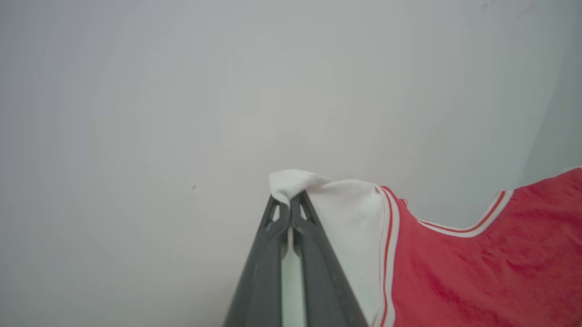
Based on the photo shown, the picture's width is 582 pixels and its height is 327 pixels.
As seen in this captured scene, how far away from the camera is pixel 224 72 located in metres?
0.353

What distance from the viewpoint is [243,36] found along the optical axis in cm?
34.8

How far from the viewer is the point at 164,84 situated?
33.3 cm

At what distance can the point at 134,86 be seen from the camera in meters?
0.322

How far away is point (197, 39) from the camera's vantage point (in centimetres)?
33.2
